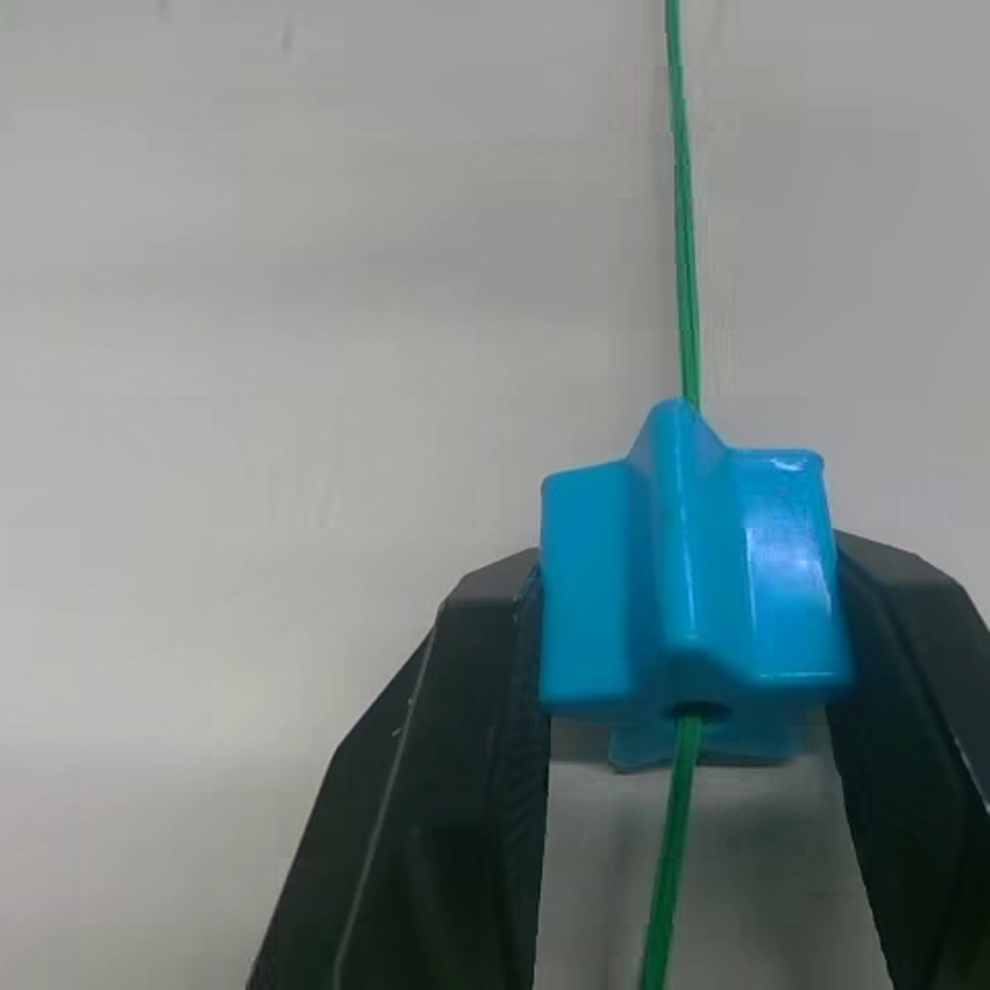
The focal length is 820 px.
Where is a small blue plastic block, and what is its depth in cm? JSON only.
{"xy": [687, 562], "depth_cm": 7.5}
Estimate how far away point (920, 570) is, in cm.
7.8
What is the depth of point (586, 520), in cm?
8.9
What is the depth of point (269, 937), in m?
0.056
